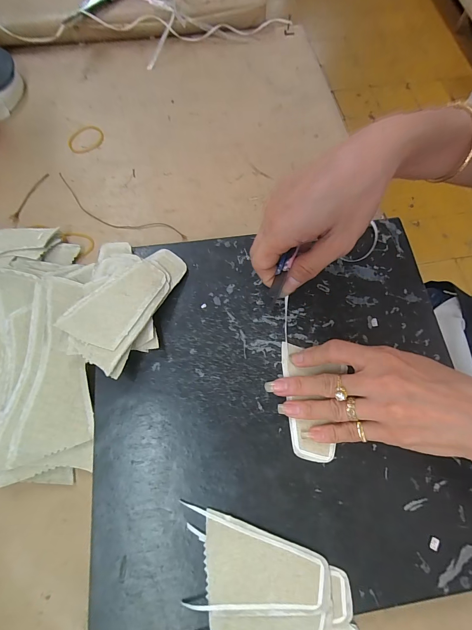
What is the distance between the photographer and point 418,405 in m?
0.198

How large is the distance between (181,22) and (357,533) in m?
0.614

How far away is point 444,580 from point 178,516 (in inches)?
7.64

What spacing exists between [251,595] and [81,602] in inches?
4.94

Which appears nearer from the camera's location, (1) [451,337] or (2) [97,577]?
(2) [97,577]

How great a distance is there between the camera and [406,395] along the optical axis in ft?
0.655

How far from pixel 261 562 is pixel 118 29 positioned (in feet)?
2.029

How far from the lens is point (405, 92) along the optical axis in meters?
1.381

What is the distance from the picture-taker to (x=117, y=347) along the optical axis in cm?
23.2

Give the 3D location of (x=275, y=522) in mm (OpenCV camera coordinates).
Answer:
(29, 153, 218)

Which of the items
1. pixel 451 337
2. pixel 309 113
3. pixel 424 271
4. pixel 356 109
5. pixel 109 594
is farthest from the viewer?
pixel 356 109

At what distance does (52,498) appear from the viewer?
0.778 feet

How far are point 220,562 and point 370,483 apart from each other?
0.404 feet

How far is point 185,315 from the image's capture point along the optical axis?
0.268 metres

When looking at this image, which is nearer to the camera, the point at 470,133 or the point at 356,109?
the point at 470,133

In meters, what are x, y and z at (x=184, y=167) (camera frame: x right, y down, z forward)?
(-0.061, -0.176, 0.352)

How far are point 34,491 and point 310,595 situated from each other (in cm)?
22.0

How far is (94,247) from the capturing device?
0.314 meters

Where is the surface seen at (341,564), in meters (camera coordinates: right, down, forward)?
(0.075, 0.177, 0.210)

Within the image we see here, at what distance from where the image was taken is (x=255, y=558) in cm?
20.5

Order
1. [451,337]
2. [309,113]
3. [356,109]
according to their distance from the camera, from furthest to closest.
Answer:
[356,109]
[309,113]
[451,337]

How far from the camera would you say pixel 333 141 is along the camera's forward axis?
366mm

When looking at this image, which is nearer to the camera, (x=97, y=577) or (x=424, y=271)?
(x=97, y=577)
